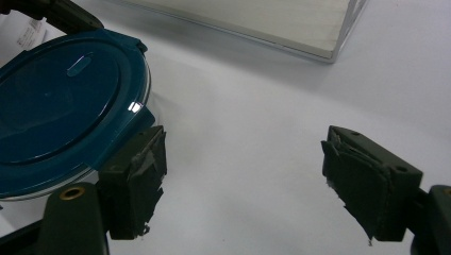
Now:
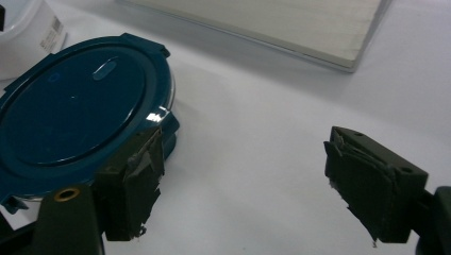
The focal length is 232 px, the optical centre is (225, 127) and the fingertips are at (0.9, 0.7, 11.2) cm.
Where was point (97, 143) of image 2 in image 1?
[72, 138]
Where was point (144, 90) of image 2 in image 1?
[118, 85]
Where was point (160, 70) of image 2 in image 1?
[134, 65]
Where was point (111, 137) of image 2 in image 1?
[85, 132]
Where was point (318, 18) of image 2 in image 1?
[298, 10]
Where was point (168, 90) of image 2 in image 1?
[143, 85]
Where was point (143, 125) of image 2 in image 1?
[117, 120]
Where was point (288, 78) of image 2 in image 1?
[269, 70]
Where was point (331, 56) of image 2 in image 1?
[310, 48]
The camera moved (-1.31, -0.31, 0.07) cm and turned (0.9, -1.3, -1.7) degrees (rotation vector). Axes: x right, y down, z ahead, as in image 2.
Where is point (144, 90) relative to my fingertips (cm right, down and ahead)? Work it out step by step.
Match in image 1: (118, 85)
Lens distortion: small
With the camera's turn undone = (118, 85) rotated by (-0.9, 1.3, 1.7) degrees = (126, 86)
Disparity in x = 126 - 144 = -18 px
Pixels from centre = 126 - 225 = -99 px
Depth = (focal length × move right - pixels from centre × move ahead) / disparity = (232 × (-1.31) - (-99) × 0.07) / (-18) = (-303.92 - (-6.93)) / (-18) = -296.99 / (-18) = 16.5 cm
Right of the camera = (x - centre x) × depth / focal length = (144 - 225) × 16.5 / 232 = -5.8 cm
Down from the camera = (y - centre y) × depth / focal length = (90 - 127) × 16.5 / 232 = -2.6 cm
From the fingertips = (right, down, depth) - fingertips = (-5.8, -2.6, 16.5) - (0.9, 0.7, 11.2) = (-6.7, -3.3, 5.3) cm
Would closing now pinch that exact spot? no
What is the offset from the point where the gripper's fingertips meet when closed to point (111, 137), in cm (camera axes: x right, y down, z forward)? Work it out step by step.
Match in image 1: (85, 132)
Lens distortion: small
With the camera's turn undone = (85, 132) rotated by (-0.9, 1.3, 1.7) degrees = (92, 132)
Disparity in x = 92 - 111 = -19 px
Pixels from centre = 92 - 225 = -133 px
Depth = (focal length × move right - pixels from centre × move ahead) / disparity = (232 × (-1.31) - (-133) × 0.07) / (-19) = (-303.92 - (-9.31)) / (-19) = -294.61 / (-19) = 15.5 cm
Right of the camera = (x - centre x) × depth / focal length = (111 - 225) × 15.5 / 232 = -7.6 cm
Down from the camera = (y - centre y) × depth / focal length = (137 - 127) × 15.5 / 232 = 0.7 cm
From the fingertips = (right, down, depth) - fingertips = (-7.6, 0.7, 15.5) - (0.9, 0.7, 11.2) = (-8.5, 0.0, 4.3) cm
Would closing now pinch that exact spot? no
